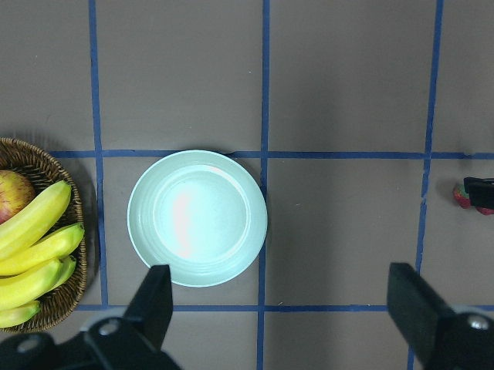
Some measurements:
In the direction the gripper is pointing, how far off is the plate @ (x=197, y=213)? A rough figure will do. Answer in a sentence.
The forward distance from the fingertips along the gripper's pointing direction to the plate is 35 cm.
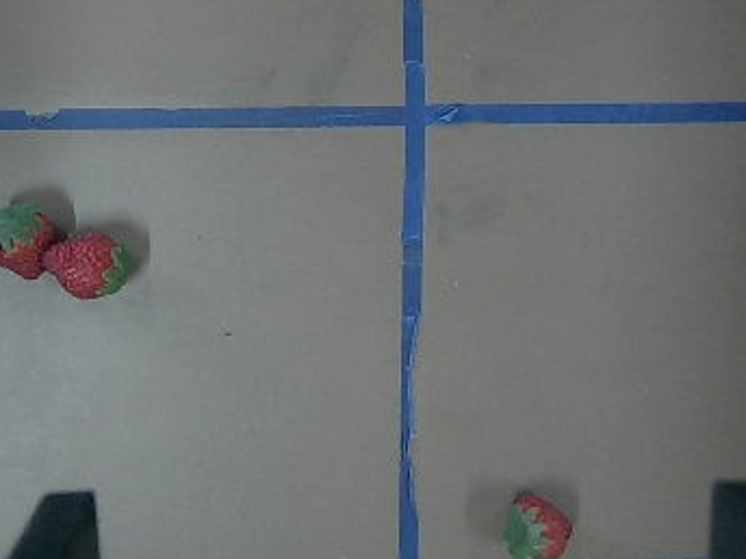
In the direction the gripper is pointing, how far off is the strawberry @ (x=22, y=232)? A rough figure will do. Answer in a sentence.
The forward distance from the fingertips along the gripper's pointing direction to the strawberry @ (x=22, y=232) is 30 cm.
